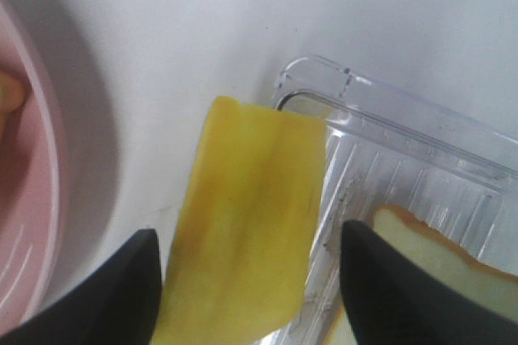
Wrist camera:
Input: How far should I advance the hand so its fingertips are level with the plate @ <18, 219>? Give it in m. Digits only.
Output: 0.046
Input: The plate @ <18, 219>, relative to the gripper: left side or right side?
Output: left
